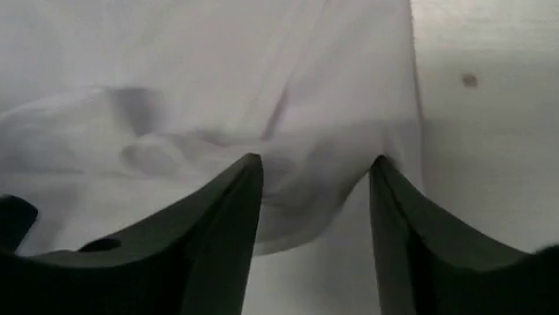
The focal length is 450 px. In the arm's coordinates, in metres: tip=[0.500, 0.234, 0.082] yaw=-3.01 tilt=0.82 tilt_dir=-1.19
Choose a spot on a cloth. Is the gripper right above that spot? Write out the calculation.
Cloth: pixel (317, 172)
Spot straight below the gripper: (349, 141)
Offset right in the image ≈ -0.013 m
Offset up in the image ≈ -0.014 m
Image right, in the arm's axes = (cos(yaw), sin(yaw)) = (cos(-3.01), sin(-3.01)) = (-0.991, -0.131)
Image up, in the arm's axes = (-sin(yaw), cos(yaw)) = (0.131, -0.991)
Move = offset right × image right + offset up × image up = -0.013 × (-0.991, -0.131) + (-0.014) × (0.131, -0.991) = (0.011, 0.016) m
Goal = tip + move = (0.500, 0.234) + (0.011, 0.016) = (0.511, 0.250) m
Length of the move = √(0.011² + 0.016²) = 0.019 m
Lined up (within 0.02 m)? 0.019 < 0.02, so yes
